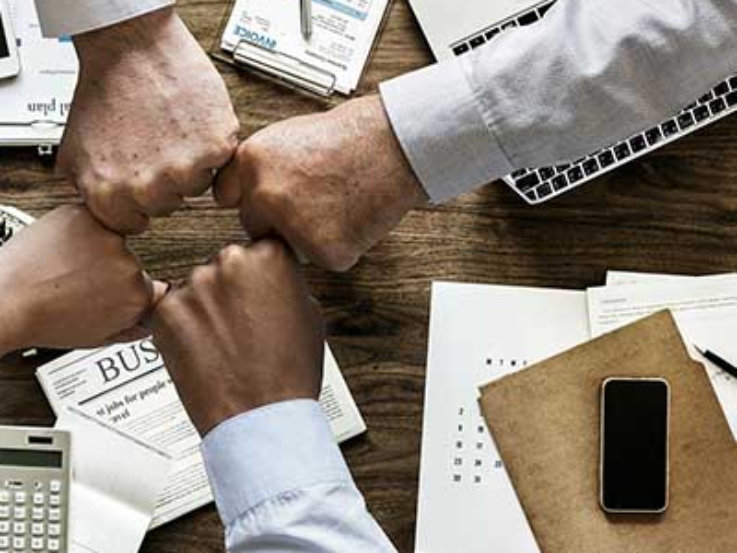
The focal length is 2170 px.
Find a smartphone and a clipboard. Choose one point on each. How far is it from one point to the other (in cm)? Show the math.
Smartphone: at (634, 445), depth ≈ 217.2 cm
Clipboard: at (6, 133), depth ≈ 226.8 cm
Offset across the image ≈ 71.2 cm
Depth offset = 226.8 − 217.2 = 9.6 cm
Distance = √(offset across the image² + depth offset²) = √(71.2² + 9.6²) = 71.8 cm
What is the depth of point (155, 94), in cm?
208.9
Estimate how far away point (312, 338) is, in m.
2.065
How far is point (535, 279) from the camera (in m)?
2.235
